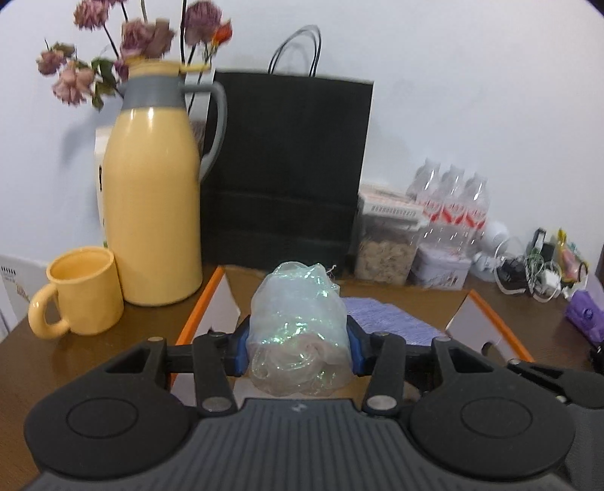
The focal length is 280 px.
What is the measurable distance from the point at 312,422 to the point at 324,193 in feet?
1.323

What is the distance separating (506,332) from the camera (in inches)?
9.71

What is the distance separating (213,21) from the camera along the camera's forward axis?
26.6 cm

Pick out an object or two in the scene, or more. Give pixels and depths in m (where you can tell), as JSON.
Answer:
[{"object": "open cardboard box", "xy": [204, 302], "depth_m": 0.249}, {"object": "crumpled clear plastic bag", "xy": [298, 332]}, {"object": "yellow jug", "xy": [150, 211], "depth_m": 0.295}, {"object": "yellow mug", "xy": [81, 291], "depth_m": 0.239}, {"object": "black paper bag", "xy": [286, 170], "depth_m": 0.425}]

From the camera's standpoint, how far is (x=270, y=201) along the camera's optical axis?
44.1 centimetres

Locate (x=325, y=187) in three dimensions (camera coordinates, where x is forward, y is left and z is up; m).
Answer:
(0.430, -0.039, 0.101)

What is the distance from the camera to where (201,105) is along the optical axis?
0.450m

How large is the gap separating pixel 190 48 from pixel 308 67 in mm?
230

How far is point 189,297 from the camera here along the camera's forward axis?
369 millimetres

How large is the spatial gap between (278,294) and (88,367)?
0.833ft

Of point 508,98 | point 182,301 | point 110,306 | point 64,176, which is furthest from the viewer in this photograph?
point 64,176

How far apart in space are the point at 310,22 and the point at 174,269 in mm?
505

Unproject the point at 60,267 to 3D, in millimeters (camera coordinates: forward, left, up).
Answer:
(260, 304, -19)

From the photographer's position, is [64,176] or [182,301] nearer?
[182,301]

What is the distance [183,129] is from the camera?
11.81 inches

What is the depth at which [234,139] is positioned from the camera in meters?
0.411

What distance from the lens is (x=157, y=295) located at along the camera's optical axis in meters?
0.331

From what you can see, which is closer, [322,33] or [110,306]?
[110,306]
